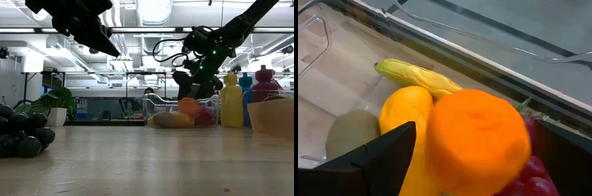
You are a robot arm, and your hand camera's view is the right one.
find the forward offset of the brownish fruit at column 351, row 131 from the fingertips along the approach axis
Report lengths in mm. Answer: 37 mm
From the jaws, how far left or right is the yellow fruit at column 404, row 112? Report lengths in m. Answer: 0.062 m to the left
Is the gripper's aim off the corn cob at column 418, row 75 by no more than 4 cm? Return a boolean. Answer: false
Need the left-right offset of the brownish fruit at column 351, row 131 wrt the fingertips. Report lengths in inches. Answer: 4.1 in to the left
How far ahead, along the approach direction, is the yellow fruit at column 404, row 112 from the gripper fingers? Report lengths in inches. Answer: 2.0 in
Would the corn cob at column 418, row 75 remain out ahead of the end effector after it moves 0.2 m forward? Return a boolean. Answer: false
